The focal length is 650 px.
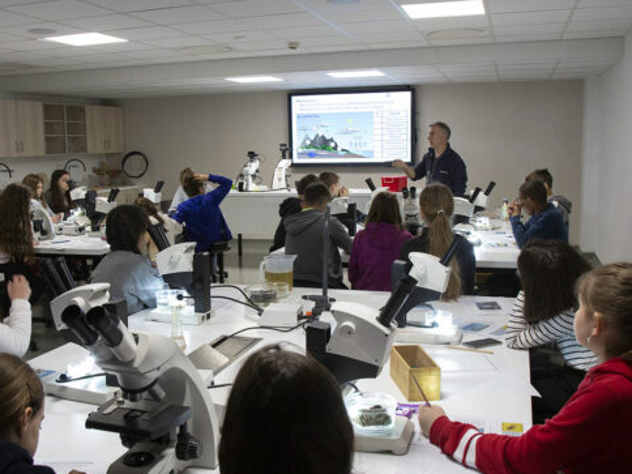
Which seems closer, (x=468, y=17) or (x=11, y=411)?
(x=11, y=411)

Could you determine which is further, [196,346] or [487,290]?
[487,290]

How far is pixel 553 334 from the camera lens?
2.33 meters

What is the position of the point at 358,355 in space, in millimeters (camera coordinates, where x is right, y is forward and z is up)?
(102, 1613, -294)

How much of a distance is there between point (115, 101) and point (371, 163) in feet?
15.0

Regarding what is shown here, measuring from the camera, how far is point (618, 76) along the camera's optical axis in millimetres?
7008

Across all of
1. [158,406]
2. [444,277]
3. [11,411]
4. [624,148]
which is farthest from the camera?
[624,148]

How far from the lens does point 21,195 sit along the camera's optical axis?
428cm

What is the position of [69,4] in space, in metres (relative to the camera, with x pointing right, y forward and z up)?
(-1.68, 4.33, 1.59)

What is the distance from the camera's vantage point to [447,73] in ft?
26.8

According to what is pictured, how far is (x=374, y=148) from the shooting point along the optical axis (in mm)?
9707

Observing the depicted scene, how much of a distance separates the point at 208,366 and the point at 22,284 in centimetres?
78

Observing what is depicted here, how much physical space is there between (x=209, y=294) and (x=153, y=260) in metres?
0.58

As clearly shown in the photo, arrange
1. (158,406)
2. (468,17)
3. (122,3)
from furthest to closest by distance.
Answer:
(468,17) > (122,3) > (158,406)

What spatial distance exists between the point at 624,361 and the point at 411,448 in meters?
0.55

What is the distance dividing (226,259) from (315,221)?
14.0ft

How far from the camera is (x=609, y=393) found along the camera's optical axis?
1417mm

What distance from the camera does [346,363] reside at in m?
1.63

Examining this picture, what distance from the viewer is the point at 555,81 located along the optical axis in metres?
9.17

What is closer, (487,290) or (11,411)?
(11,411)

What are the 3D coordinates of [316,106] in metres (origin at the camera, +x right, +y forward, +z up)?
(0.00, 9.86, 1.97)

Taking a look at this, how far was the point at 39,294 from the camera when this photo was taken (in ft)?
17.5

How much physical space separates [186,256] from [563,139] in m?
7.66
